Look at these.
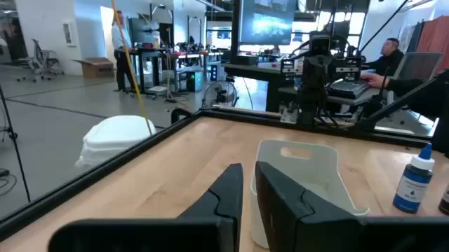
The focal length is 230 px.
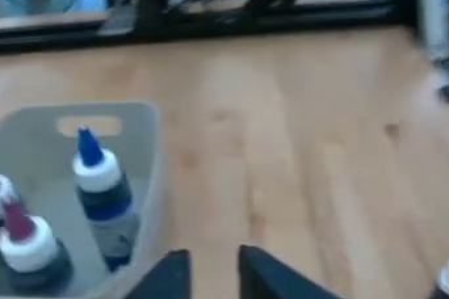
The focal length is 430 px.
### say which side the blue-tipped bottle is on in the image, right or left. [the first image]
right

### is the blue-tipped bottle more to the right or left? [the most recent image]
left

